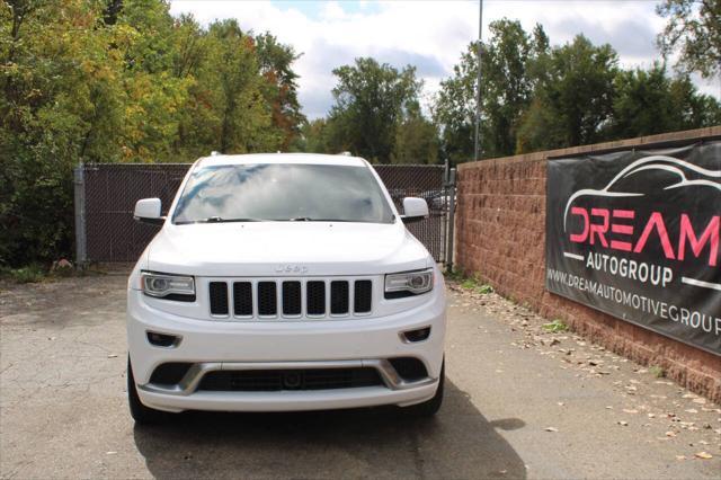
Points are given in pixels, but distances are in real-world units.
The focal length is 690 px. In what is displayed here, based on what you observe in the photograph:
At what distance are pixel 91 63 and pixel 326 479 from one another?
12382mm

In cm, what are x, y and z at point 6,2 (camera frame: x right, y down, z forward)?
(-667, -446, 1294)

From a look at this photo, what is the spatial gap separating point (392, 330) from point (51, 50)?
12179mm

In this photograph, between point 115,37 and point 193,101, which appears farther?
point 193,101

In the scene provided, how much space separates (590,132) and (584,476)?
58194mm

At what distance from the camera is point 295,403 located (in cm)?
388

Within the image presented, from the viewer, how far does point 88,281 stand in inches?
475

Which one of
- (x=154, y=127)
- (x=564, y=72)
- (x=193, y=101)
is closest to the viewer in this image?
(x=154, y=127)

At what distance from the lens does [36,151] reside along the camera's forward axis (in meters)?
12.6

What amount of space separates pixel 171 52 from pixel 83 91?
1308 cm

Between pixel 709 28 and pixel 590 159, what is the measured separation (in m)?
36.7

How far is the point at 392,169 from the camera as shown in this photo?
12.9 meters

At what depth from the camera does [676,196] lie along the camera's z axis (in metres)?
5.63

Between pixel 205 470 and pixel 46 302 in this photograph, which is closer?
pixel 205 470

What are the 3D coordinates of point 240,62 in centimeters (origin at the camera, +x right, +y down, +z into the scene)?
(-498, -737, 2855)

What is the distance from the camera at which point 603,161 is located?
6.98 meters

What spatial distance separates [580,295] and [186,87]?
2096 cm

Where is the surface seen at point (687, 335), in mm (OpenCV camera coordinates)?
(2564, 746, 5387)

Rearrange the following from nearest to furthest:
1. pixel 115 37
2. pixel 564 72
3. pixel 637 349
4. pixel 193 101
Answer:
pixel 637 349, pixel 115 37, pixel 193 101, pixel 564 72

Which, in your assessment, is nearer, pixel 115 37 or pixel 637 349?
pixel 637 349

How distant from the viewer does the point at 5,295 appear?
34.0 ft

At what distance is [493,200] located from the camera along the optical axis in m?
10.6

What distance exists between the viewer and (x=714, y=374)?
510 cm
